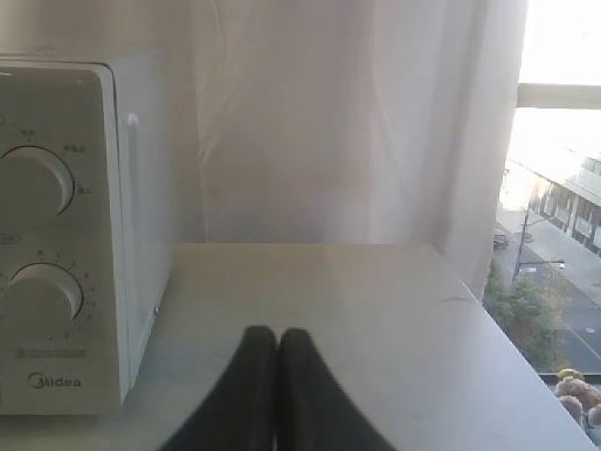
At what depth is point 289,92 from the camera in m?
0.688

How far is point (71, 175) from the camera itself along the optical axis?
0.326 m

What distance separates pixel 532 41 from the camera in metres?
0.710

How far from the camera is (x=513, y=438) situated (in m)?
0.417

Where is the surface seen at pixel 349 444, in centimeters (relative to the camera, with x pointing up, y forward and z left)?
(-2.9, 7.6, -0.6)

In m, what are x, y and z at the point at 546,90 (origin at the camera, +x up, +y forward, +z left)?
(0.167, 0.730, -0.304)

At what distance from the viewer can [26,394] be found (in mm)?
384

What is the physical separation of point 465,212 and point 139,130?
18.52 inches

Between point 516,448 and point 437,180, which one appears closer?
point 516,448

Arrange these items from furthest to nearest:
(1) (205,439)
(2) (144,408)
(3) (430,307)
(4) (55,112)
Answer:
(3) (430,307), (2) (144,408), (4) (55,112), (1) (205,439)

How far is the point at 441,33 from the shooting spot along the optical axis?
670mm

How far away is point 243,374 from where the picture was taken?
0.308 ft

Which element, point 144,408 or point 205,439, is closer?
point 205,439

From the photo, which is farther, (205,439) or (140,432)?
(140,432)

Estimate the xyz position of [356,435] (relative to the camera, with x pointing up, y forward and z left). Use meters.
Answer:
(-0.028, 0.079, -0.007)

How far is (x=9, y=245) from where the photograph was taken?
0.339 m

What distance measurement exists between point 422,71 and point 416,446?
0.441 metres

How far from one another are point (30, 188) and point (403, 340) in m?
0.353

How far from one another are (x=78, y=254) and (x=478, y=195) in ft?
1.766

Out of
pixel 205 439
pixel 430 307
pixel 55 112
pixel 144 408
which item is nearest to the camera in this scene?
pixel 205 439

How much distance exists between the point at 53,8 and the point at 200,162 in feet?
0.781

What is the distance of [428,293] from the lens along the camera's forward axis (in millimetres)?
630

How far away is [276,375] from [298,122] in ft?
2.053
